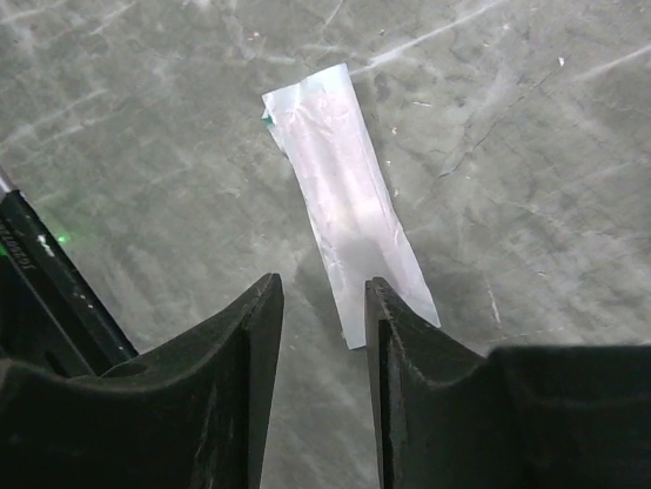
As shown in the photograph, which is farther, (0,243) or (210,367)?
(0,243)

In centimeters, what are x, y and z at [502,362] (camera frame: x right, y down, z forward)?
(1.3, 0.9, 3.4)

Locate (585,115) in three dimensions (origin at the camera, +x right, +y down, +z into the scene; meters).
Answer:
(0.072, -0.036, 0.123)

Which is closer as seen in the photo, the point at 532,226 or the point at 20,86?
the point at 532,226

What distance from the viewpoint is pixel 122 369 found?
77 mm

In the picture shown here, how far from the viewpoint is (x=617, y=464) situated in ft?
0.096

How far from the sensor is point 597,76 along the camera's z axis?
120 millimetres

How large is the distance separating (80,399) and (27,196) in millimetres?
198

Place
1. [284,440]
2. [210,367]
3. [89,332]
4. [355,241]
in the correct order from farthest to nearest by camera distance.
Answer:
[89,332] → [284,440] → [355,241] → [210,367]

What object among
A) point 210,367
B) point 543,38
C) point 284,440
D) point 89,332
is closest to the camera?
point 210,367

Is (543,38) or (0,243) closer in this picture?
(543,38)

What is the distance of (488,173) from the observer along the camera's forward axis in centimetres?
13.5

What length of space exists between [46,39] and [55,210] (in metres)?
0.069

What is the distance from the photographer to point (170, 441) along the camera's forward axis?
5.5 cm

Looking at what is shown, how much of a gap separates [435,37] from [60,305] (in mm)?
182

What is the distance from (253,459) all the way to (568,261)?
0.329 feet

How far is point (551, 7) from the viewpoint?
4.77 inches

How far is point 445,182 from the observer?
0.139 meters

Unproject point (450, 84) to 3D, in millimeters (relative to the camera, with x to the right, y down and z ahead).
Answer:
(37, -47, 134)

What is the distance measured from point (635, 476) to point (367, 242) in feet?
0.397

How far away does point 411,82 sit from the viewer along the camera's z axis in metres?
0.137

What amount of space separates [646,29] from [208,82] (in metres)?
0.133

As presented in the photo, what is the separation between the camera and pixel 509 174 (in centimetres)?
13.3
